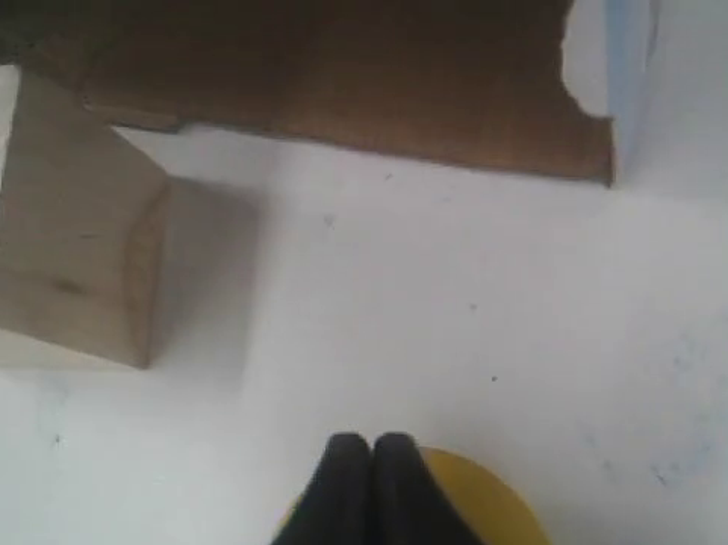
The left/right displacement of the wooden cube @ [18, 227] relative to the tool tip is 8 centimetres to the left.
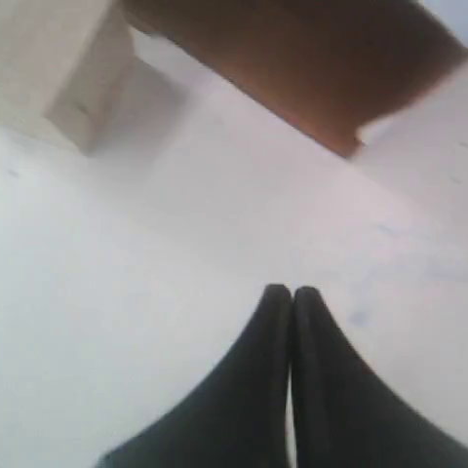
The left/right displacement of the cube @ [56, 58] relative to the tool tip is 10 centimetres to the left.
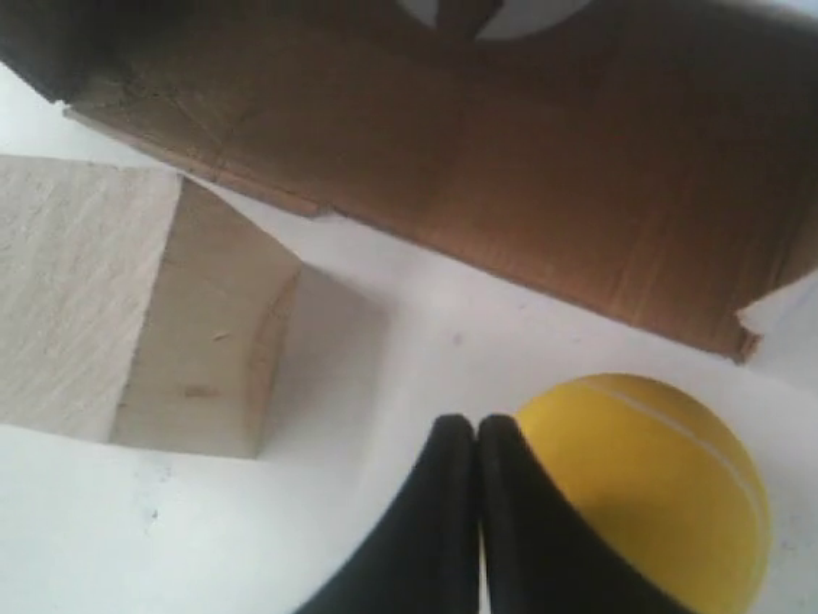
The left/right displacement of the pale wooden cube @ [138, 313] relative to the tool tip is 7 centimetres to the left.
